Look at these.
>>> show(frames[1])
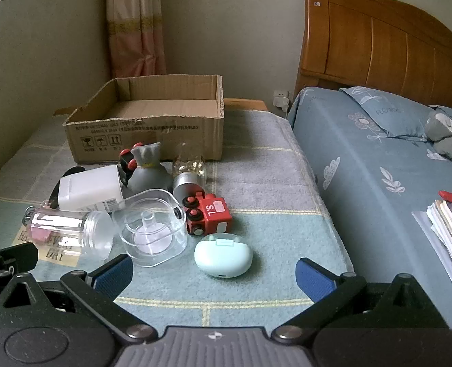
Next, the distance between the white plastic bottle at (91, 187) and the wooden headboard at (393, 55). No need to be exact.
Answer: approx. 1477 mm
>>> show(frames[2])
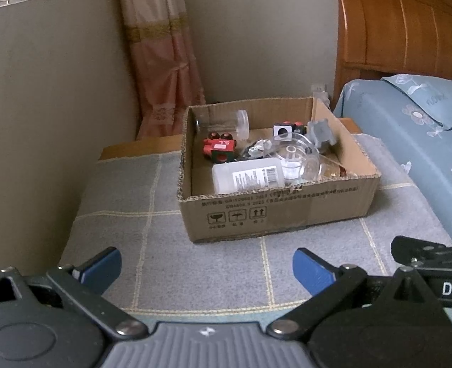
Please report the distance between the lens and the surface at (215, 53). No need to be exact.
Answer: approx. 1133 mm
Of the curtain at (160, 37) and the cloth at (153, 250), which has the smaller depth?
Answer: the cloth
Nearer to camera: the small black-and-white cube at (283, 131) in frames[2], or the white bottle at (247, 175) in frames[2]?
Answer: the white bottle
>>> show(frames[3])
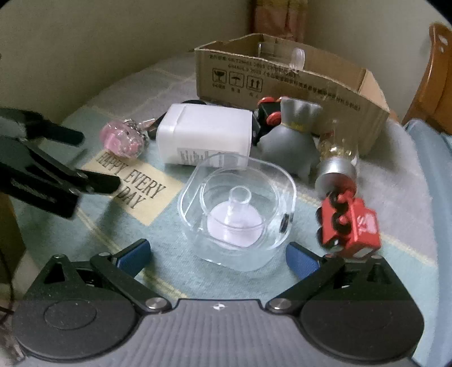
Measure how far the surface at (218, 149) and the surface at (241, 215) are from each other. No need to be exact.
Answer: approx. 62 mm
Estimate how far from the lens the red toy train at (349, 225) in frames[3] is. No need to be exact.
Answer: approx. 133 mm
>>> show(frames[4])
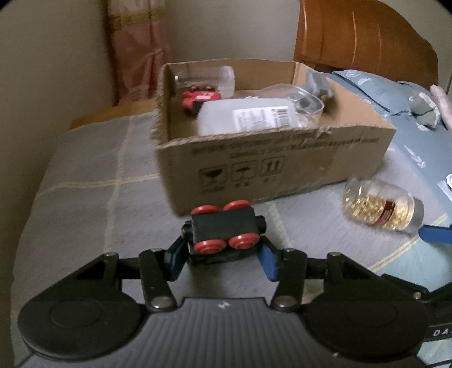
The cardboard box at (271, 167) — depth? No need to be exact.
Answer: approx. 164 mm
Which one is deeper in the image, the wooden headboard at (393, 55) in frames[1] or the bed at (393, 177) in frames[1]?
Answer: the wooden headboard
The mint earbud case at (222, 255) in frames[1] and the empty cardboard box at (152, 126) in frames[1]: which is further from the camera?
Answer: the empty cardboard box
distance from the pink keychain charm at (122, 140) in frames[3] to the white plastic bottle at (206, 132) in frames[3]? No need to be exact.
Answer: approx. 86 mm
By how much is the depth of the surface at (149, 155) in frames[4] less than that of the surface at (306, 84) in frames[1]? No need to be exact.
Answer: 911 mm
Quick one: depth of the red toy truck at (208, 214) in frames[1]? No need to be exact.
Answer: approx. 273 mm
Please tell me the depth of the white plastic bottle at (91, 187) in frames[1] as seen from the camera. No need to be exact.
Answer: approx. 277 mm
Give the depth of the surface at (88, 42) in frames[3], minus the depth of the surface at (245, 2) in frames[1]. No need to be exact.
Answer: -767 mm
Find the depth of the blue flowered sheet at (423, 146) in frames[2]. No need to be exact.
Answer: approx. 646 mm
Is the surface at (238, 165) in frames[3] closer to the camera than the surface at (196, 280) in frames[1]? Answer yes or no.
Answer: yes
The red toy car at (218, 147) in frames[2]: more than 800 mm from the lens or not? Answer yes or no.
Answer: no
